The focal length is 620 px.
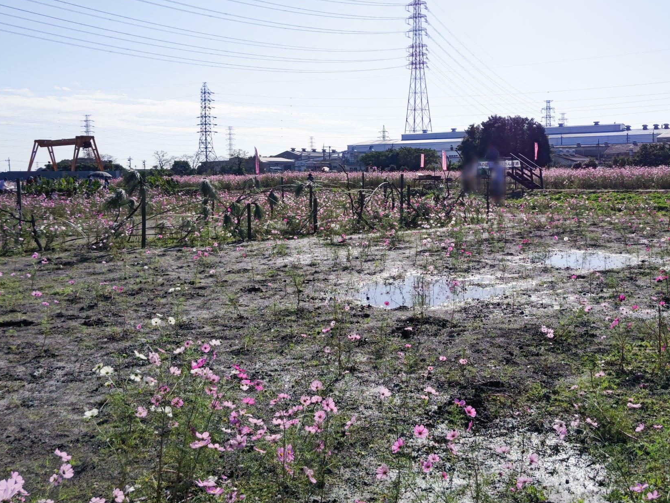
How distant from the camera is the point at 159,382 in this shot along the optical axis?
307 cm

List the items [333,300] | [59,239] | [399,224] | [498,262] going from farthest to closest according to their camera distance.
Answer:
[399,224] → [59,239] → [498,262] → [333,300]

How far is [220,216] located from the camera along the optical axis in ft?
48.5

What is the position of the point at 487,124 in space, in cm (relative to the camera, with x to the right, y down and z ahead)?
(1090, -908, 4450)

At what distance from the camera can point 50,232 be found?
1094 cm

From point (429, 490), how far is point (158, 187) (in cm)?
1906

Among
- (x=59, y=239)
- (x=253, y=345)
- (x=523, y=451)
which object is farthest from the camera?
(x=59, y=239)

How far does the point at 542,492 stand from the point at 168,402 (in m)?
1.87

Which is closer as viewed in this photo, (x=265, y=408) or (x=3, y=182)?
(x=265, y=408)

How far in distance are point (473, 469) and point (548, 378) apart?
56.1 inches

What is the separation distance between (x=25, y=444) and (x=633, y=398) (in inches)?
139

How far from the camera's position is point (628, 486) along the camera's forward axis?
2.63 meters

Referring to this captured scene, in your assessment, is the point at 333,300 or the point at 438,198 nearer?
the point at 333,300

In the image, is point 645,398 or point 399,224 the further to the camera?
point 399,224

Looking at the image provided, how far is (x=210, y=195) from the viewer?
36.5ft

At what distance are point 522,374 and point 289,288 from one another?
3.63 m

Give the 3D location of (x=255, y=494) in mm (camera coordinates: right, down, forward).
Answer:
(-366, 1110, 2796)

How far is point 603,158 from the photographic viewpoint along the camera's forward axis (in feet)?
181

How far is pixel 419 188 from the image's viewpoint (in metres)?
21.3

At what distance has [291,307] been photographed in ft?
20.8

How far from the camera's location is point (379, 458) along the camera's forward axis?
311cm

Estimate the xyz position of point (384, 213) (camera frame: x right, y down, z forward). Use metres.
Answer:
(1.18, -0.90, 14.73)

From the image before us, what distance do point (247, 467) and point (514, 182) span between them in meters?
26.4
